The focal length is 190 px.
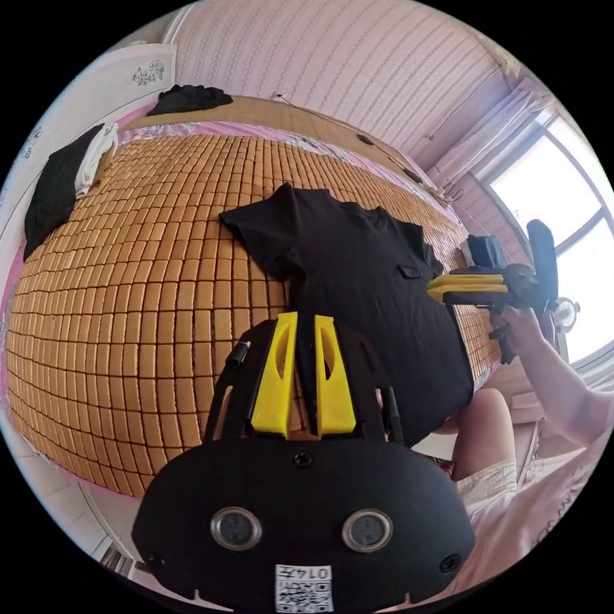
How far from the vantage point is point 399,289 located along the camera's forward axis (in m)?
0.363

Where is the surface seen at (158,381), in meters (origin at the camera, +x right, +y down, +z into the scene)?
(-0.168, 0.082, 0.158)

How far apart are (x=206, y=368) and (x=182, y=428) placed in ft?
0.252

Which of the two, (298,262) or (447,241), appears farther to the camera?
(447,241)

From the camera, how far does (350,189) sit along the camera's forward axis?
47.7 centimetres

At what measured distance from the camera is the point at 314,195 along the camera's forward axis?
0.377 metres

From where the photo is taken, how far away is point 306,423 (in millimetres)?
200

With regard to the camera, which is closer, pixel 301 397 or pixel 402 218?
pixel 301 397

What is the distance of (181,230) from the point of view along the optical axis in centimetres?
23.9

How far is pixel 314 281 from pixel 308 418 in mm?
193

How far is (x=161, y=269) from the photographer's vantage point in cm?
20.5

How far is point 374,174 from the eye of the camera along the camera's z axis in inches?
24.95

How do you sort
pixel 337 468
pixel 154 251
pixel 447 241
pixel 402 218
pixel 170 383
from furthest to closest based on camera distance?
pixel 447 241, pixel 402 218, pixel 154 251, pixel 170 383, pixel 337 468

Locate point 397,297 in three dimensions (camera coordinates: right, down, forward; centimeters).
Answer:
(18.4, -2.0, 35.0)

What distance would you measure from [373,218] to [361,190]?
5.56 inches

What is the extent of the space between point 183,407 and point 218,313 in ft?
0.389

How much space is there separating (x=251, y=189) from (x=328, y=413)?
39.8 cm

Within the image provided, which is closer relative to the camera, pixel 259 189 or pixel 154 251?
pixel 154 251

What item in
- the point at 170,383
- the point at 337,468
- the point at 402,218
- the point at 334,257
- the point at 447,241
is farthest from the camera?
the point at 447,241

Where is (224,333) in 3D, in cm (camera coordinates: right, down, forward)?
(-9.9, 3.2, 20.7)

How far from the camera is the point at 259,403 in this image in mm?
66

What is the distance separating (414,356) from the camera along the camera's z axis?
0.308 metres

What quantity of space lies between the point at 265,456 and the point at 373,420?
0.132 ft
